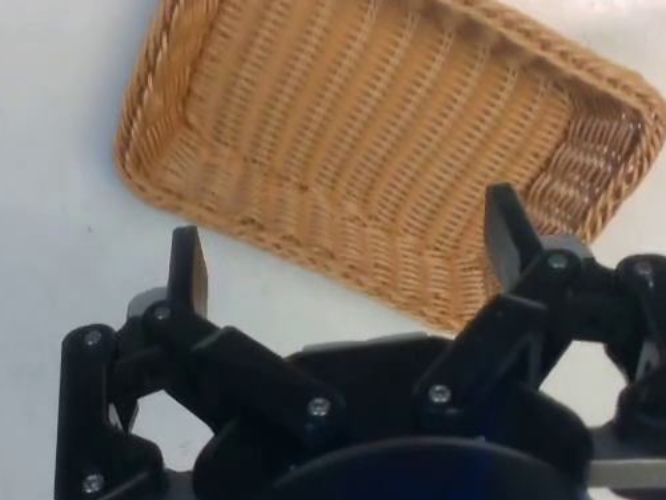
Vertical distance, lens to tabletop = 51.4 centimetres
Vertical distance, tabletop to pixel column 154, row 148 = 3.7 centimetres
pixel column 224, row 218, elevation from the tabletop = 5.4 centimetres
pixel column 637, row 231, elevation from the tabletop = 0.0 centimetres
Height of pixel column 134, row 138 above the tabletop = 5.9 centimetres
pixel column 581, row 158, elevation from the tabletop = 2.5 centimetres
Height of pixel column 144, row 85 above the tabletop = 5.9 centimetres
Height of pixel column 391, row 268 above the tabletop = 3.9 centimetres
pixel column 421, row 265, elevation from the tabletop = 2.6 centimetres
